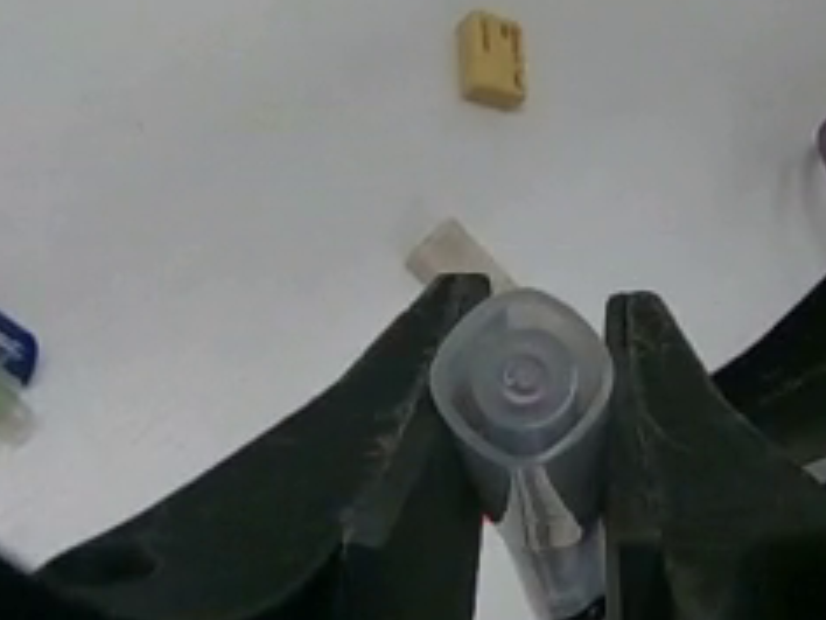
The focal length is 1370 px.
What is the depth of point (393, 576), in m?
0.08
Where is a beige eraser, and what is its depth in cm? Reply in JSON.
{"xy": [491, 54], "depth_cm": 49.5}
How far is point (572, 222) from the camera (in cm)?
49.5
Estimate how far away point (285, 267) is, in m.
0.42
